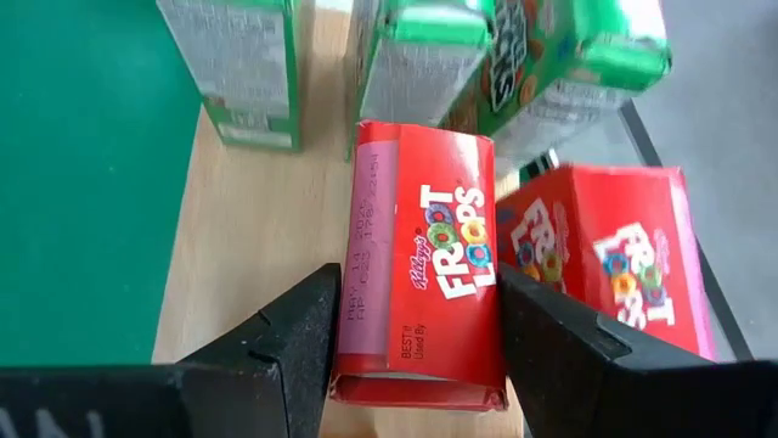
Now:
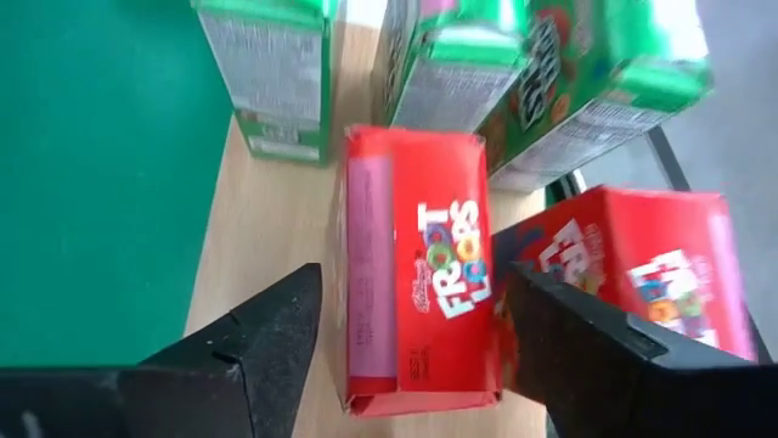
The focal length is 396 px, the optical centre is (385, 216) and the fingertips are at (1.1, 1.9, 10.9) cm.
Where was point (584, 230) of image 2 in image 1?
[550, 208]
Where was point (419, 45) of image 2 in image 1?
[383, 25]
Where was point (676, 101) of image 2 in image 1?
[640, 79]
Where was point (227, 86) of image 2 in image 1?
[191, 71]
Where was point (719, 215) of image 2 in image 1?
[678, 190]
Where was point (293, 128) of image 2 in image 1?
[262, 113]
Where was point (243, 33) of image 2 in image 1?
[201, 12]
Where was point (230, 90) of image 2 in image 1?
[194, 75]
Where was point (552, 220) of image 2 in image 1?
[521, 200]
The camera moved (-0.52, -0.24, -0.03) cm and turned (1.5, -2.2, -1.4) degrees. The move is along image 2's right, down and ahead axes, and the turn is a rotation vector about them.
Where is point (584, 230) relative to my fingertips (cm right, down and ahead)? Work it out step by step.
Same point in image 1: (550, 208)
Lens distortion: small
Corrected for the turn = (550, 208) rotated by (-1.5, 2.2, 1.4) degrees = (568, 223)
Disparity in x = 568 - 584 = -16 px
Pixels from centre = 568 - 385 = 183 px
Depth = (focal length · move right - pixels from centre · move ahead) / disparity = (396 · (-0.52) - 183 · (-0.03)) / (-16) = (-205.92 - (-5.49)) / (-16) = -200.43 / (-16) = 12.5 cm
Right of the camera = (x - centre x) · depth / focal length = (584 - 385) · 12.5 / 396 = 6.3 cm
Down from the camera = (y - centre y) · depth / focal length = (230 - 216) · 12.5 / 396 = 0.4 cm
From the fingertips = (right, down, depth) - fingertips = (6.3, 0.4, 12.5) - (1.1, 1.9, 10.9) = (5.2, -1.5, 1.6) cm
If I closed now, would that point be between the fingertips? no
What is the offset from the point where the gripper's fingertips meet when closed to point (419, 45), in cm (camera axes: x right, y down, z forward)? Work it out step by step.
Same point in image 1: (383, 25)
Lens distortion: small
Corrected for the turn = (383, 25) rotated by (-1.5, 2.2, 1.4) degrees = (403, 38)
Disparity in x = 403 - 419 = -16 px
Pixels from centre = 403 - 385 = 18 px
Depth = (focal length · move right - pixels from centre · move ahead) / disparity = (396 · (-0.52) - 18 · (-0.03)) / (-16) = (-205.92 - (-0.54)) / (-16) = -205.38 / (-16) = 12.8 cm
Right of the camera = (x - centre x) · depth / focal length = (419 - 385) · 12.8 / 396 = 1.1 cm
Down from the camera = (y - centre y) · depth / focal length = (45 - 216) · 12.8 / 396 = -5.5 cm
From the fingertips = (right, down, depth) - fingertips = (1.1, -5.5, 12.8) - (1.1, 1.9, 10.9) = (0.0, -7.4, 1.9) cm
If I closed now, would that point be between the fingertips? no
